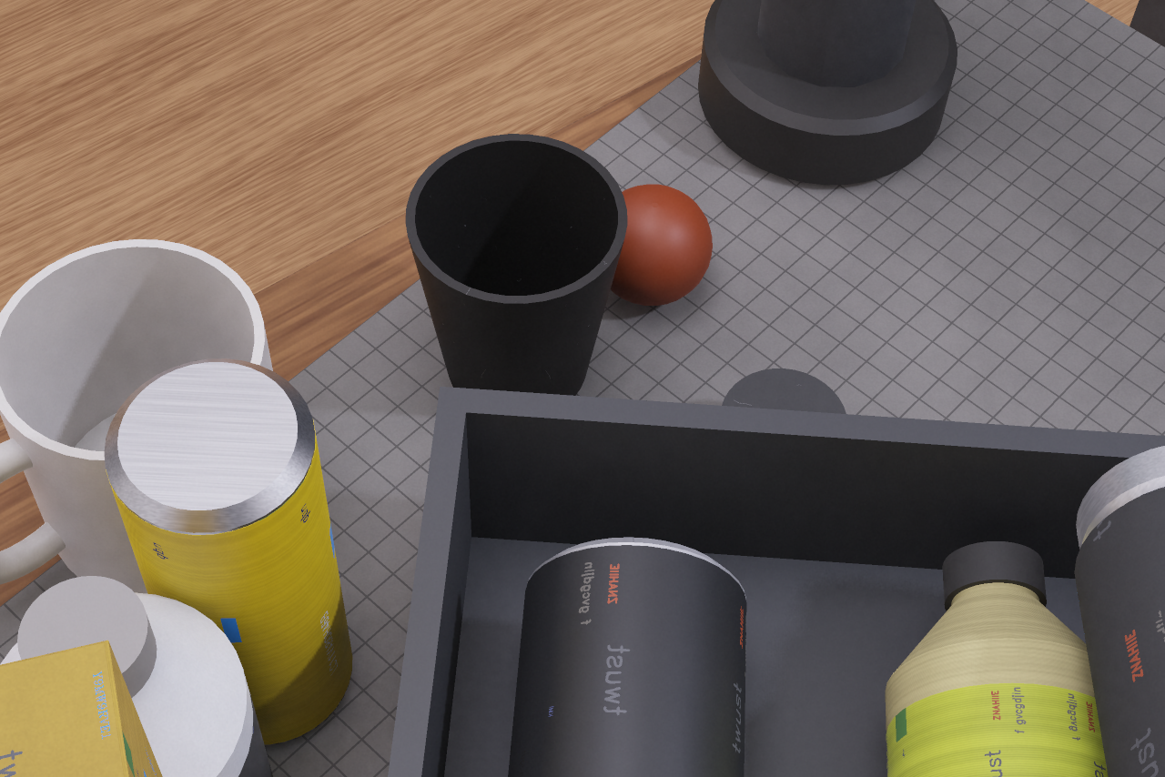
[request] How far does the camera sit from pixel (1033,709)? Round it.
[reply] approx. 50cm
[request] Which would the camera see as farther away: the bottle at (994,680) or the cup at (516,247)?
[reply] the cup
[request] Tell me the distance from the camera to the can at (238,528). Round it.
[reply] approx. 46cm
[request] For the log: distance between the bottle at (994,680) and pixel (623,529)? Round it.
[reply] approx. 14cm
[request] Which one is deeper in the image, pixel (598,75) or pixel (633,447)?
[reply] pixel (598,75)
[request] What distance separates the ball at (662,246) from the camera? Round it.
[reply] approx. 63cm
